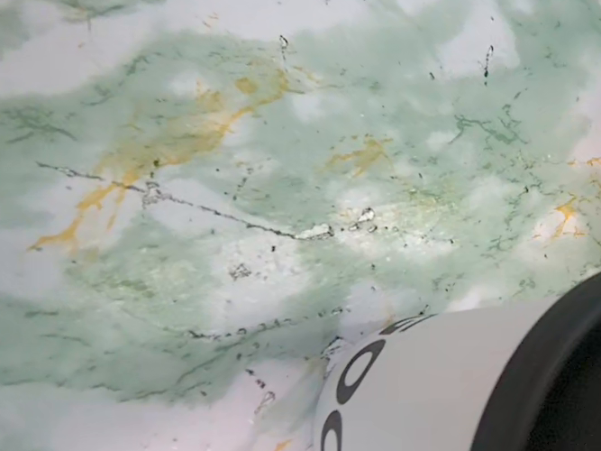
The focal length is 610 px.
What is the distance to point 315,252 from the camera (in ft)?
0.633

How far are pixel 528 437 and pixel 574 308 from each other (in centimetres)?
2.1

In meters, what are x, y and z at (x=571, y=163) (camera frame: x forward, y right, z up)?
(0.229, 0.109, 0.025)

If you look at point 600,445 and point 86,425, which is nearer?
point 600,445

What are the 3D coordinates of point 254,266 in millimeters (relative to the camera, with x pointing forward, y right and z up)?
(187, -10, -11)

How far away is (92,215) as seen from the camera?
176 millimetres

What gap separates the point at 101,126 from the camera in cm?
17.9

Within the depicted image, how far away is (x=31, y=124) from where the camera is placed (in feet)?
0.573

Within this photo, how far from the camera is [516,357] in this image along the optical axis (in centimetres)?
9.4

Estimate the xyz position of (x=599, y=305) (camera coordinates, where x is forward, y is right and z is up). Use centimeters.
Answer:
(9.2, 4.9, -1.2)

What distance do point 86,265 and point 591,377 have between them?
12.8cm

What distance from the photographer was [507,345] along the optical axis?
0.332 ft

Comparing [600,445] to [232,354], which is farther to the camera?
[232,354]

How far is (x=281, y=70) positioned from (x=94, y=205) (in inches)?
2.37

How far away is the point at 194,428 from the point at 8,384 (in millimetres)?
41

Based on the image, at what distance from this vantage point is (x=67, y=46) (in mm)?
178

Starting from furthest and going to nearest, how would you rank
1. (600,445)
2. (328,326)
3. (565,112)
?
(565,112) > (328,326) > (600,445)

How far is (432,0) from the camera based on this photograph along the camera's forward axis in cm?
21.3

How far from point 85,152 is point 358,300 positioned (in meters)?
0.079

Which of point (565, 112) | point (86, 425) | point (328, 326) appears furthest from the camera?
point (565, 112)

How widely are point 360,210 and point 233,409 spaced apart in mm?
66

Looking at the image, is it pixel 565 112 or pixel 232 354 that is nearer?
pixel 232 354

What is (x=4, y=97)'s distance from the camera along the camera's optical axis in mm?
174
